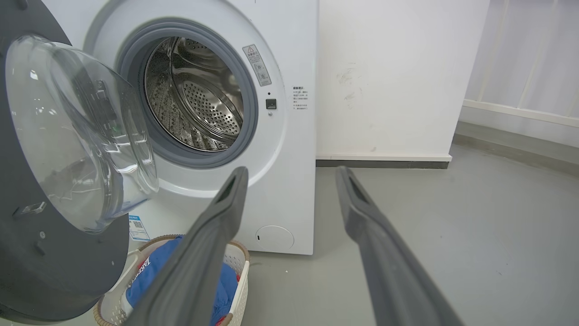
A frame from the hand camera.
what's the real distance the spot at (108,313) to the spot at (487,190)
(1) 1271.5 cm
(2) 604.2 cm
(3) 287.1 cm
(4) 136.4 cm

4

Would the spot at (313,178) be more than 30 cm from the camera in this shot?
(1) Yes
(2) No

1

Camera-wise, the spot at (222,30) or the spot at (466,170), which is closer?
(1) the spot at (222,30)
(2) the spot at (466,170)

1

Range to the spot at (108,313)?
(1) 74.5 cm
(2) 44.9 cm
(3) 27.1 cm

2

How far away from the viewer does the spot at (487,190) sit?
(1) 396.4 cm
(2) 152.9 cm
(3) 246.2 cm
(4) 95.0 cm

4

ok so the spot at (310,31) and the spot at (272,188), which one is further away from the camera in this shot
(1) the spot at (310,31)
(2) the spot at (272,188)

2

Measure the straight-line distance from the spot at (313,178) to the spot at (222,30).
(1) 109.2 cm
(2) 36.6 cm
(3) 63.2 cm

2

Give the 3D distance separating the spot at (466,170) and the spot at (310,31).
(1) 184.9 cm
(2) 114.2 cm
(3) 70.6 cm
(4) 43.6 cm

2

